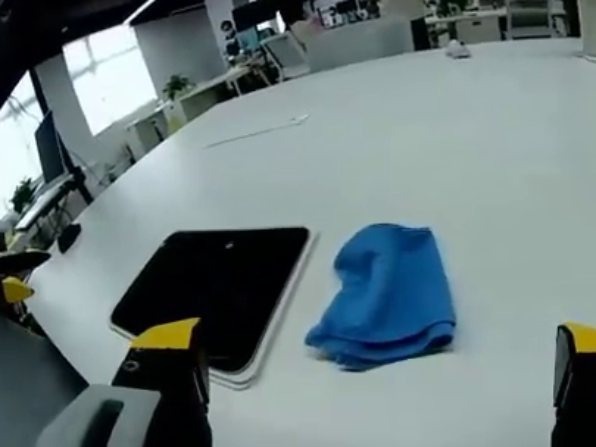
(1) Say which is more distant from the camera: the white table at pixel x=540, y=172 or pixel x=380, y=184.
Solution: Pixel x=380, y=184.
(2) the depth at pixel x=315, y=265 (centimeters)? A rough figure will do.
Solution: 26cm.
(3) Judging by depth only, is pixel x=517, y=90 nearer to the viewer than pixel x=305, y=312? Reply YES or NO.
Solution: NO.
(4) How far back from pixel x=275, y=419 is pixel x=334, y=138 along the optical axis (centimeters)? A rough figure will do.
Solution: 31cm.
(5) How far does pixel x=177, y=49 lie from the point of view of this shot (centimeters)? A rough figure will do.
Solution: 476cm.
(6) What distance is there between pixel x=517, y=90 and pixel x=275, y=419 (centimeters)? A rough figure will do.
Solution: 58cm.
